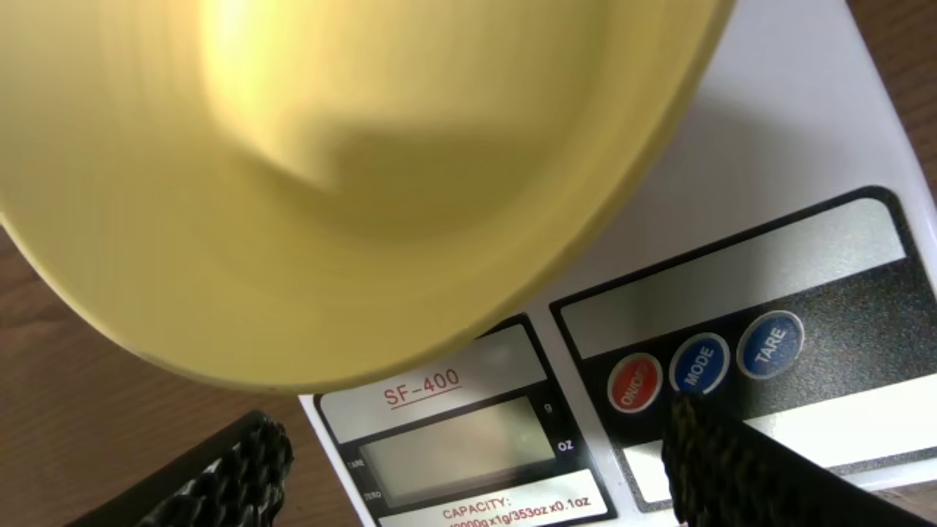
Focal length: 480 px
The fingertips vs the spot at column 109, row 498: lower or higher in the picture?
higher
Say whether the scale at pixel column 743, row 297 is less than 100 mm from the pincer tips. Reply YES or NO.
YES
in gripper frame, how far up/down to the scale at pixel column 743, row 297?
23 mm up
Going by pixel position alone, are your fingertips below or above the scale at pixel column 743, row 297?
below
